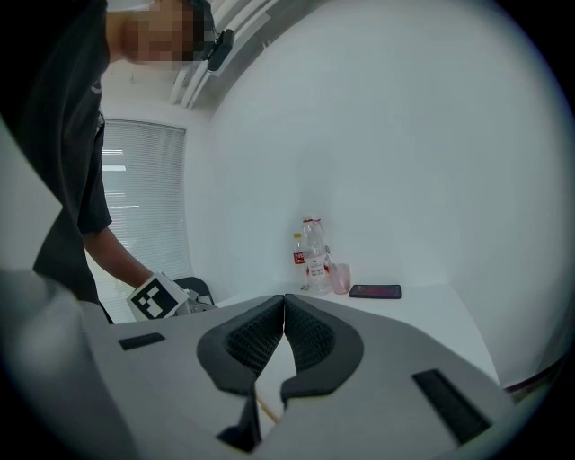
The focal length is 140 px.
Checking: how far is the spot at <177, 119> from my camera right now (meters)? about 1.109 meters
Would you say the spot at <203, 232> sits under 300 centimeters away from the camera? yes
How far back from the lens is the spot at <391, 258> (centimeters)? about 37.3 centimeters
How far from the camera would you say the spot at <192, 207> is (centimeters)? about 118.3 centimeters
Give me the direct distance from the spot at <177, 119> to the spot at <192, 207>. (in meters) about 1.167 meters
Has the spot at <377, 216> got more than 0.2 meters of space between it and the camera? yes
